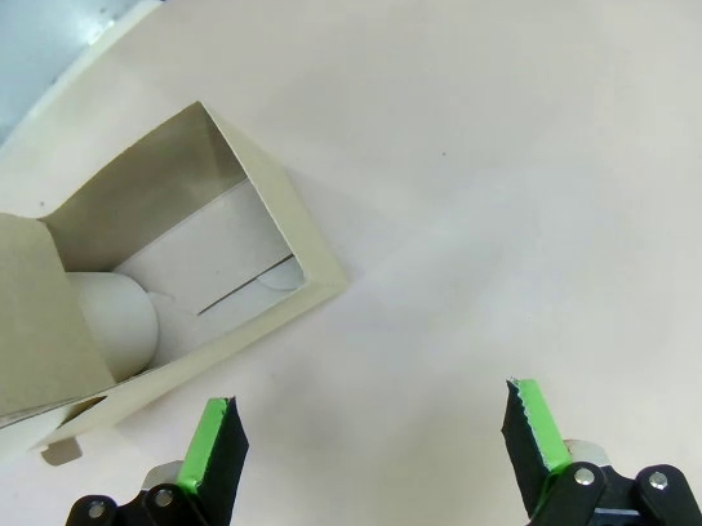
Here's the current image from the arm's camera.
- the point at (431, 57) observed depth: 24.9 centimetres.
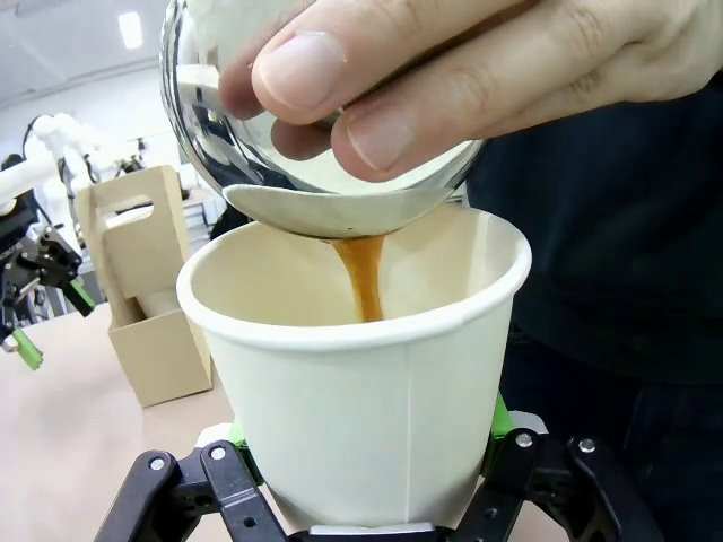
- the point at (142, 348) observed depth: 35.5 centimetres.
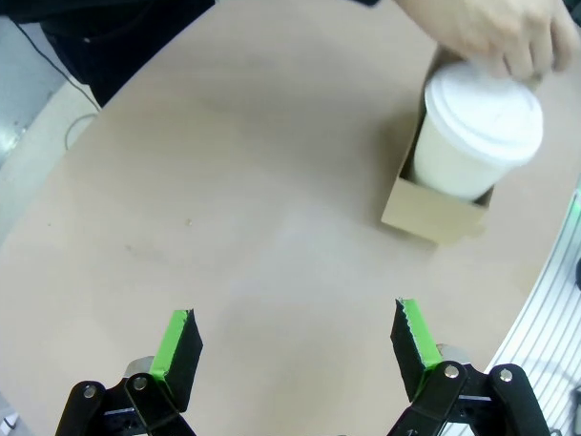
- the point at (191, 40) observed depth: 43.8 centimetres.
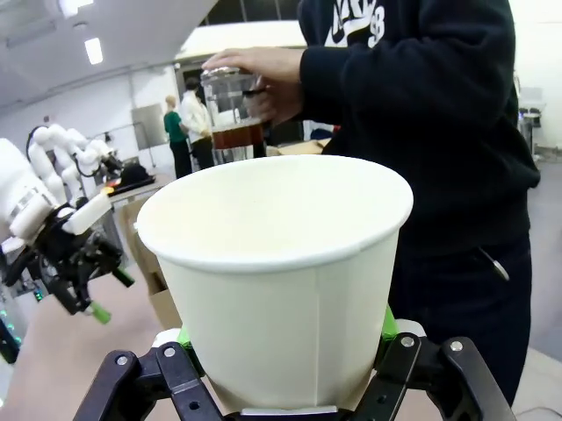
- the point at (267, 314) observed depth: 7.3 centimetres.
